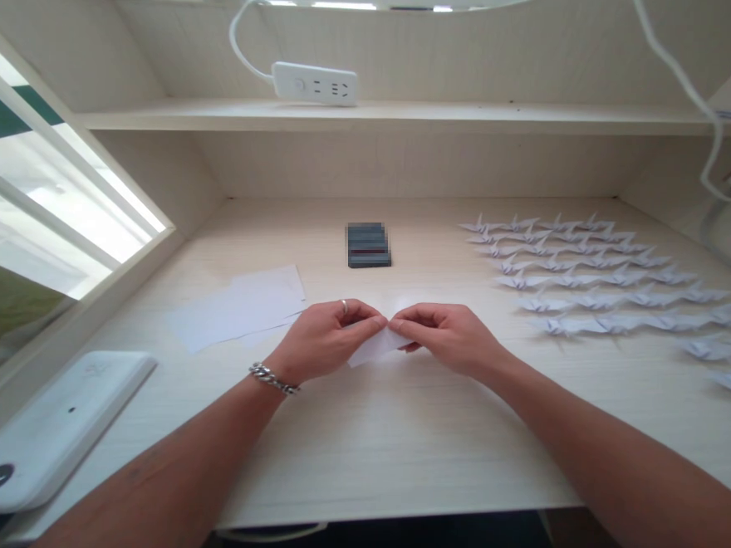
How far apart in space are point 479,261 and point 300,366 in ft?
1.135

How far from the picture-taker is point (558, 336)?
31.5 cm

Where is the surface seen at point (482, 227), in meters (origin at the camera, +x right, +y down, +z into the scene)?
(0.231, -0.122, 0.498)

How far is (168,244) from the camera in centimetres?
46.8

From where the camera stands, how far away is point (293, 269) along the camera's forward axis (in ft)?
1.426

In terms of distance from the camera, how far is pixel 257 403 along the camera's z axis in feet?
0.684

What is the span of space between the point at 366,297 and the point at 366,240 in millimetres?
170

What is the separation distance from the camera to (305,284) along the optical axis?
406 mm

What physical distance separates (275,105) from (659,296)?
0.670 m

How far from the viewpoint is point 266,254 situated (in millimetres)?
472

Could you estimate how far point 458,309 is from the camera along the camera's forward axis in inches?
9.79

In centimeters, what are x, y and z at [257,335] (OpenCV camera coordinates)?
(-13.4, 10.4, 34.1)

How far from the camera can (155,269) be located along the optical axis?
432mm

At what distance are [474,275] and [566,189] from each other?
483 millimetres

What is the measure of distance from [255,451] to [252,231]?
1.561ft

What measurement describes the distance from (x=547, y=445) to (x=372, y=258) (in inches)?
13.99

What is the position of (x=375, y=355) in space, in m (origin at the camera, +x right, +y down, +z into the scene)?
(0.011, 0.112, 0.272)

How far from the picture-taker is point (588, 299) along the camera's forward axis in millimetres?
346
